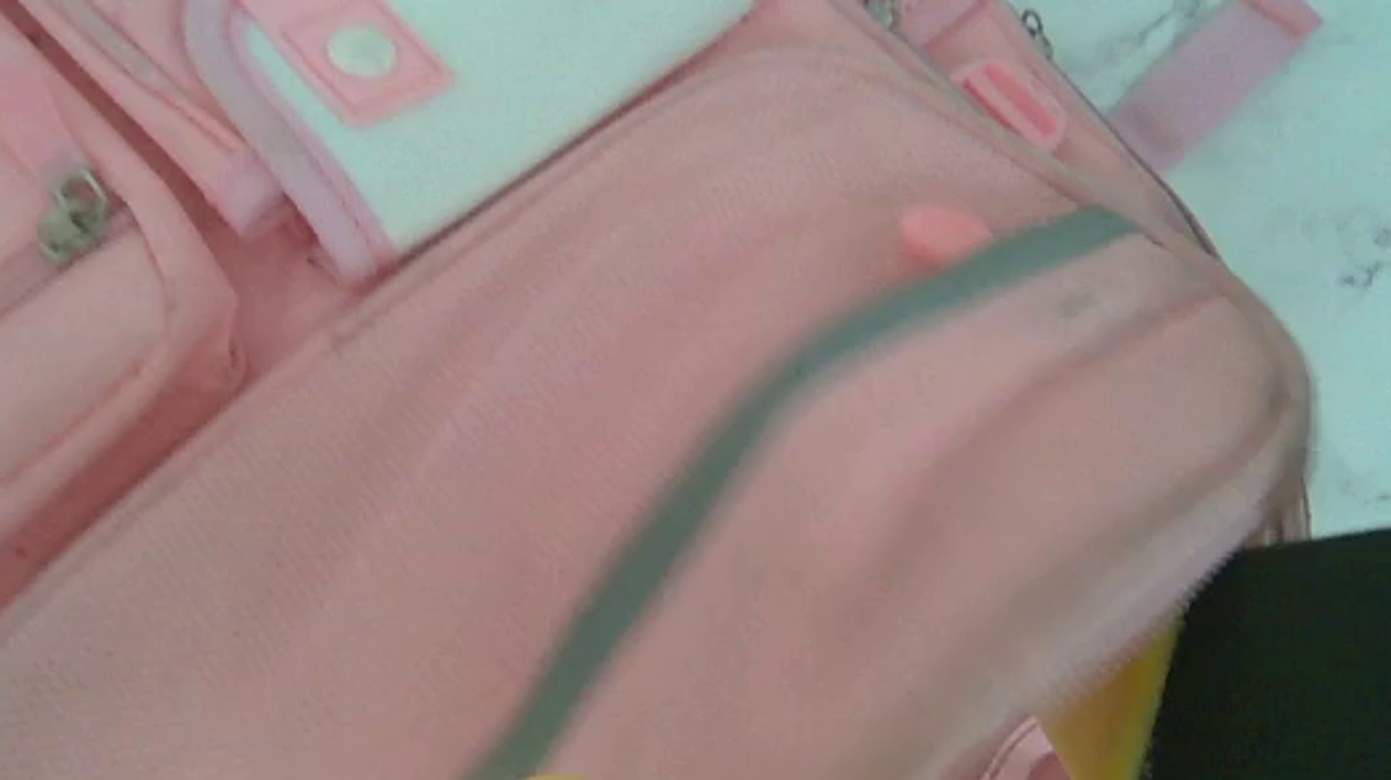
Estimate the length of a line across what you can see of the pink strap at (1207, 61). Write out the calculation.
True size ≈ 2.6 cm
Edges: (1188, 39), (1241, 99)
Size in pixels = √((1241 - 1188)² + (99 - 39)²) = 80 px
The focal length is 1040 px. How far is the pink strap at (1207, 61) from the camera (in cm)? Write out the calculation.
Distance = focal length × true size / size in pixels = 1040 × 2.6 / 80 = 33.8 cm
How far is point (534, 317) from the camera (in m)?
0.189
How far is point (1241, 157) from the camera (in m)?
0.331
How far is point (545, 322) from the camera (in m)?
0.189
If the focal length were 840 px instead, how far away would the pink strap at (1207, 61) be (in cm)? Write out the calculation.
Distance = focal length × true size / size in pixels = 840 × 2.6 / 80 = 27.3 cm
